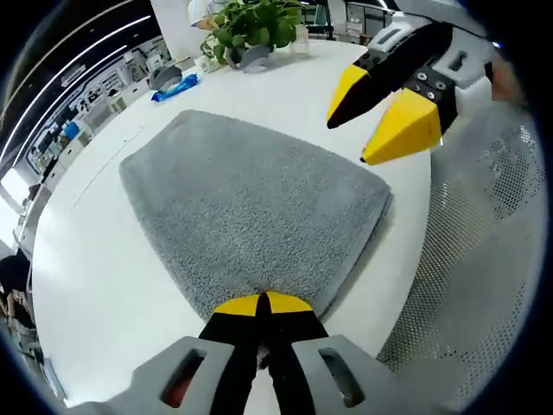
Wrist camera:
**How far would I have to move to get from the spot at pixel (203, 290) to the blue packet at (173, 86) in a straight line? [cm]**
It's about 63.0 cm.

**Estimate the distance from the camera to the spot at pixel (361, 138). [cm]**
Roughly 20.1 cm.

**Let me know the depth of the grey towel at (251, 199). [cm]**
15.2 cm.

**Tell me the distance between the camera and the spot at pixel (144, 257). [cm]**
15.2 cm or so.

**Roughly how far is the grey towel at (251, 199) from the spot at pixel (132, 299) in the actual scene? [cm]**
Close to 15.9 cm.

